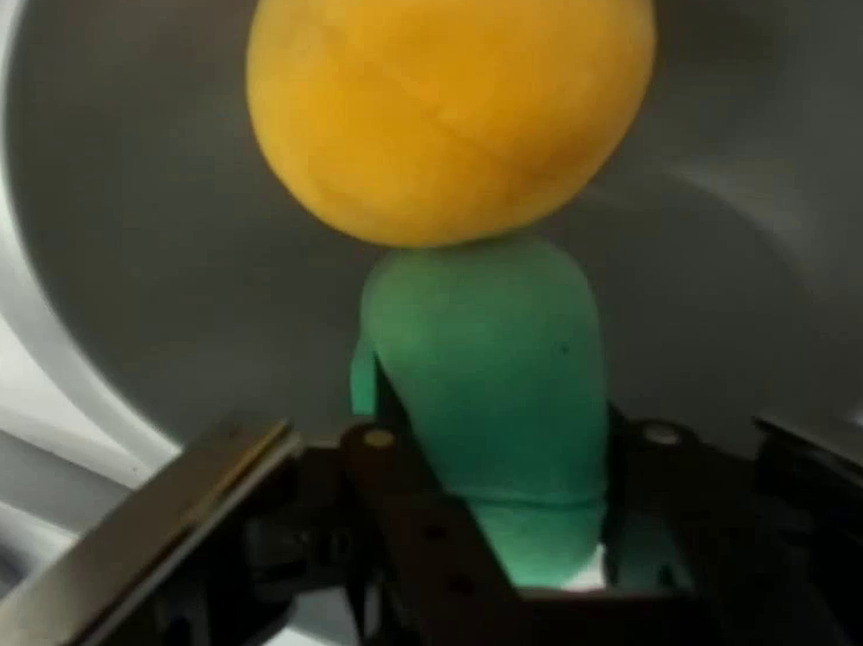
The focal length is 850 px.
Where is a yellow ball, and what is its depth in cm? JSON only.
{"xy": [453, 36], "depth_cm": 10.9}
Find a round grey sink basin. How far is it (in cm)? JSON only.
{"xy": [815, 230], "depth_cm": 14.1}
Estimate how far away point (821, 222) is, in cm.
14.0
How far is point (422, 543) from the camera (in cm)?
9.6
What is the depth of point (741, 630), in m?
0.081
